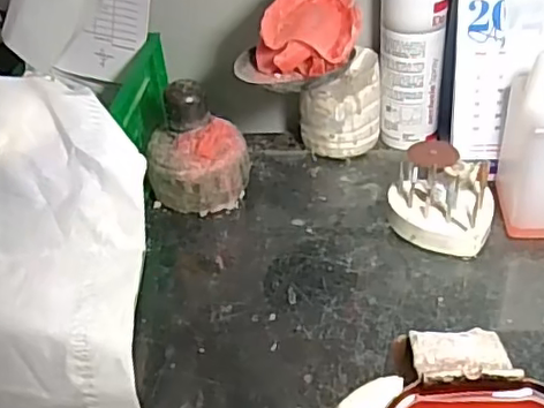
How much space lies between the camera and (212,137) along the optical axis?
0.49 m

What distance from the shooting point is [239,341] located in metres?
0.41

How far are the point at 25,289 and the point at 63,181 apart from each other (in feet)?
0.19

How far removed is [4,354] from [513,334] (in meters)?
0.28

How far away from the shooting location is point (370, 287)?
0.43m

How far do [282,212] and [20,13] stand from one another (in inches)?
9.05

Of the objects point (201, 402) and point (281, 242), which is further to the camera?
point (281, 242)

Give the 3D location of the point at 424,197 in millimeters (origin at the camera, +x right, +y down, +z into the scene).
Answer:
(104, -4, 451)

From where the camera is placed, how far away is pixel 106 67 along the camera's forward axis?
0.55m

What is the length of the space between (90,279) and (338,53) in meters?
0.22

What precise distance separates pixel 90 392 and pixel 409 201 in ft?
0.84

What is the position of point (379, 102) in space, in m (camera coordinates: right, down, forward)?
(0.087, -0.082, 0.534)

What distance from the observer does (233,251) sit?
18.65 inches

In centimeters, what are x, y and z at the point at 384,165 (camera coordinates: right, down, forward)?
(9.0, -3.1, 53.4)

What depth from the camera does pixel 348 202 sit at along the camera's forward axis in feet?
1.65

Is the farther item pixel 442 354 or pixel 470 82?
pixel 470 82

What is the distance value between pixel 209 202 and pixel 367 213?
0.382 ft

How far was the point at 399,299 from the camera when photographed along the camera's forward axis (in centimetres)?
42.4

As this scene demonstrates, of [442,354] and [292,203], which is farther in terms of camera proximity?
[292,203]

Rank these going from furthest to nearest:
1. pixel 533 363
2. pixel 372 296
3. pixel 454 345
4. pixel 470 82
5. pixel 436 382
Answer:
1. pixel 470 82
2. pixel 372 296
3. pixel 533 363
4. pixel 454 345
5. pixel 436 382

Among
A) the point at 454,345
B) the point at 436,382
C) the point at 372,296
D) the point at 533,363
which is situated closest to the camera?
the point at 436,382

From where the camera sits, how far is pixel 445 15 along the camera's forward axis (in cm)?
48.3

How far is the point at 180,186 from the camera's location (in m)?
0.49
